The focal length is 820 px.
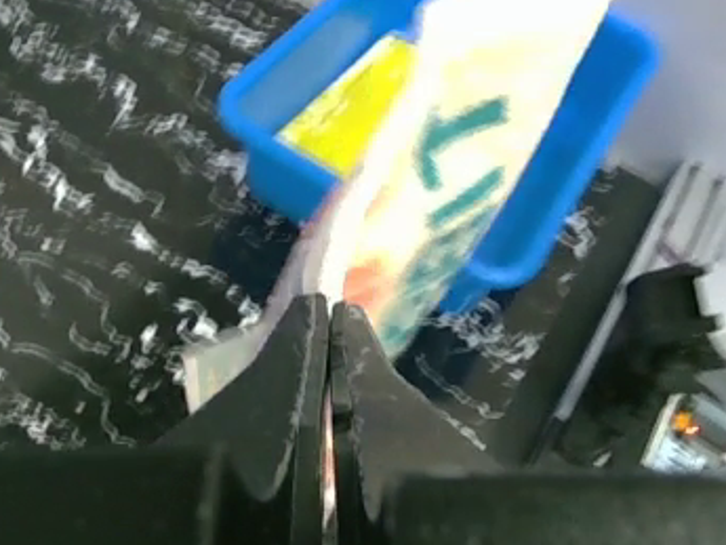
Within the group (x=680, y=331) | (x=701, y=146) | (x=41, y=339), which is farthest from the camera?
(x=701, y=146)

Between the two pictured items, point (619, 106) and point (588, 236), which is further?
point (588, 236)

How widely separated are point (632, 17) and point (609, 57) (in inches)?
1.85

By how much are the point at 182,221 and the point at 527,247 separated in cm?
32.3

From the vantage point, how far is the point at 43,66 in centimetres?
84.8

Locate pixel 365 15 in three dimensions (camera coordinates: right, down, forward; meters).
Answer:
(0.002, -0.274, 0.858)

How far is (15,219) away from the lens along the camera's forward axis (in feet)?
2.437

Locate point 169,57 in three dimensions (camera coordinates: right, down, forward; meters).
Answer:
(-0.214, -0.237, 0.886)

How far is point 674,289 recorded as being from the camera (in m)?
0.654

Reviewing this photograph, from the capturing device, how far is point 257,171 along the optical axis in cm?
74.7

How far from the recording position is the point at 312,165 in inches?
26.69

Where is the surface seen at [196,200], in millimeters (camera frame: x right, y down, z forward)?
(-161, -70, 791)

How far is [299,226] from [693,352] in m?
0.367

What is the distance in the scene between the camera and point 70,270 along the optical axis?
2.384 feet

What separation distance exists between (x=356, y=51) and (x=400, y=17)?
0.312ft

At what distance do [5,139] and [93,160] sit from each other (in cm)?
8.9

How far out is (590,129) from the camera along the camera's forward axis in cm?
86.2

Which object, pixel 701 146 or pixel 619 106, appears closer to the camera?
pixel 619 106

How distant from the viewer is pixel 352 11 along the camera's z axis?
0.827m

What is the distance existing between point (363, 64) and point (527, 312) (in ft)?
1.056

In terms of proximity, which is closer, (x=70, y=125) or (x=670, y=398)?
(x=670, y=398)

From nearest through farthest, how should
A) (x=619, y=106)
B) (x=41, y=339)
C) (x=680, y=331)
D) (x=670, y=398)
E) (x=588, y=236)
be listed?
(x=680, y=331), (x=41, y=339), (x=670, y=398), (x=619, y=106), (x=588, y=236)

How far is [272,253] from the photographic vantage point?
0.775 meters
